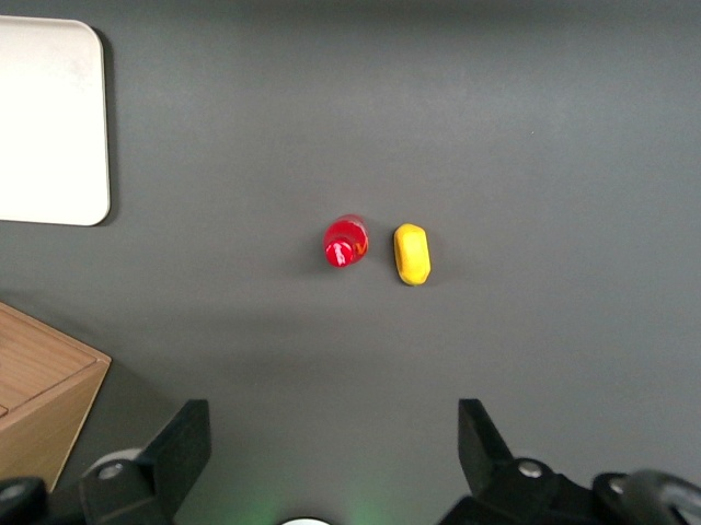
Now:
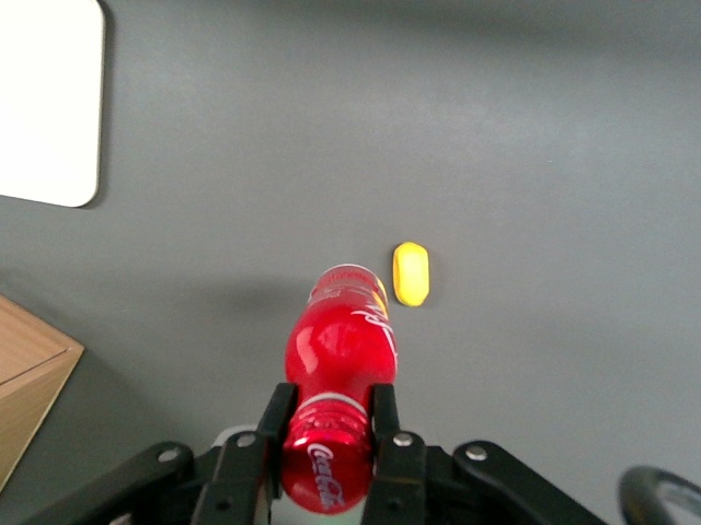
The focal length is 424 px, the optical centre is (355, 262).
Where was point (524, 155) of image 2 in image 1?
[507, 130]
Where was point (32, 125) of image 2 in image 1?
[45, 153]
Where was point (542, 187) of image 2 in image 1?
[528, 158]
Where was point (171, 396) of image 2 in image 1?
[197, 397]
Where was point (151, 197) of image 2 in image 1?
[161, 208]
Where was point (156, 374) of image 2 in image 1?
[180, 377]
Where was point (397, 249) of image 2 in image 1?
[396, 232]
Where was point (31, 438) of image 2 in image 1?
[70, 449]
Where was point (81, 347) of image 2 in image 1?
[108, 358]
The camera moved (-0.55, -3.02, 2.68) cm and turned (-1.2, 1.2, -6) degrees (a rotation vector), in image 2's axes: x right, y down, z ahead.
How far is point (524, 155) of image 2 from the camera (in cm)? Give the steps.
Match in image 1: (507, 130)
Lens distortion: small
Without the rotation = (507, 130) rotated by (1.2, -1.2, 6) degrees = (511, 137)
Shift in y = 137 - 155 = -18 px
Pixels from centre = 137 - 262 = -125 px
Depth = (focal length · move down - pixels from centre · move ahead) / shift = (424 · (-3.02) - (-125) · 2.68) / (-18) = (-1280.48 - (-335)) / (-18) = -945.48 / (-18) = 52.5 cm
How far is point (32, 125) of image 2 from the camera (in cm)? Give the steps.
Match in image 1: (45, 153)
Lens distortion: small
Without the rotation = (45, 153) rotated by (1.2, -1.2, 6) degrees = (43, 109)
Shift in y = 109 - 125 = -16 px
Pixels from centre = 109 - 262 = -153 px
Depth = (focal length · move down - pixels from centre · move ahead) / shift = (424 · (-3.02) - (-153) · 2.68) / (-16) = (-1280.48 - (-410.04)) / (-16) = -870.44 / (-16) = 54.4 cm
